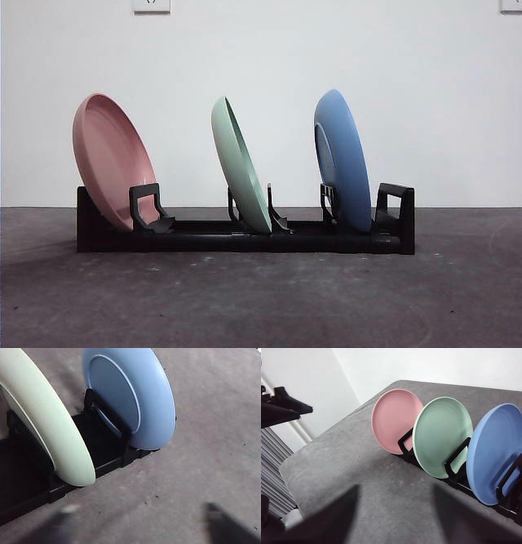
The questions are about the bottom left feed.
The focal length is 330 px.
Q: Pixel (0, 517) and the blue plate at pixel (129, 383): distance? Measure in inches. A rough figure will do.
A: That's roughly 9 inches.
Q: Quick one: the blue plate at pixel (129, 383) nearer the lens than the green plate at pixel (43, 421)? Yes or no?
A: No
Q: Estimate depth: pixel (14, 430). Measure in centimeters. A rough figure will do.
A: Around 46 centimeters.
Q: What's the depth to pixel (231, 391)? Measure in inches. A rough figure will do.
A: It's 31 inches away.
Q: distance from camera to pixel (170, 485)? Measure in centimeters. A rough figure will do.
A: The depth is 54 centimeters.
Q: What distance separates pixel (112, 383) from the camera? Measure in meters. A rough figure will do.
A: About 0.45 meters.
